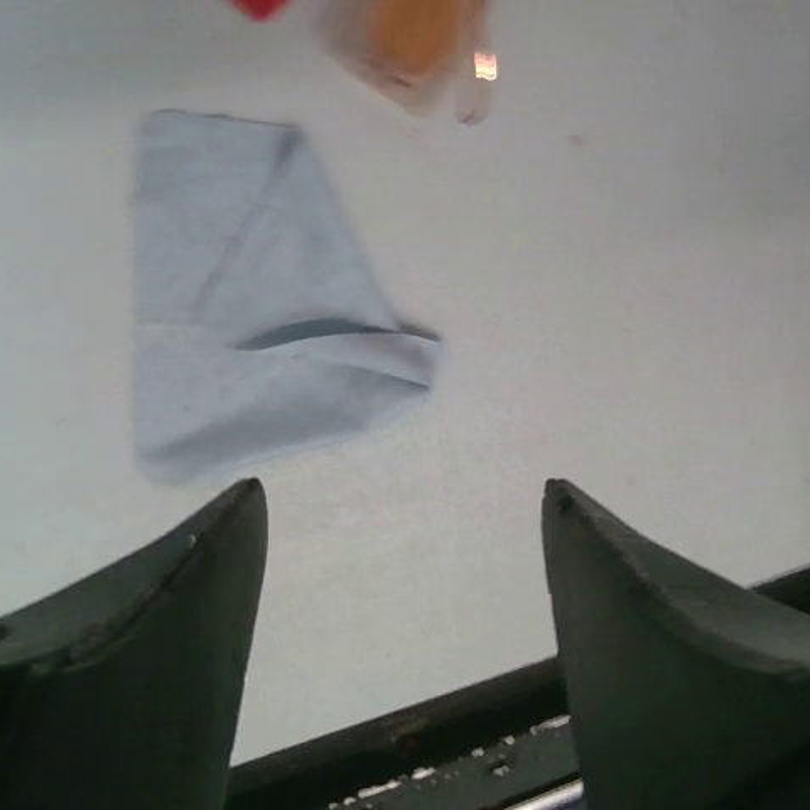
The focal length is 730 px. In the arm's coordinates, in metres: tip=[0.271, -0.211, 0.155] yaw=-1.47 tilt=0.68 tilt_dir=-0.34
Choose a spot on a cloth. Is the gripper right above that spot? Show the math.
Cloth: pixel (279, 361)
Where the gripper would land: (284, 357)
Offset right in the image ~ -0.002 m
Offset up in the image ~ -0.002 m
Image right, in the arm's axes = (cos(yaw), sin(yaw)) = (cos(-1.47), sin(-1.47)) = (0.101, -0.995)
Image up, in the arm's axes = (-sin(yaw), cos(yaw)) = (0.995, 0.101)
Move = offset right * image right + offset up * image up = -0.002 * (0.101, -0.995) + (-0.002) * (0.995, 0.101) = (-0.002, 0.002) m
New position = tip + move = (0.271, -0.211) + (-0.002, 0.002) = (0.269, -0.209) m
Distance to move = sqrt((-0.002)**2 + 0.002**2) = 0.003 m
Lined up (within 0.02 m)? 0.003 < 0.02, so yes
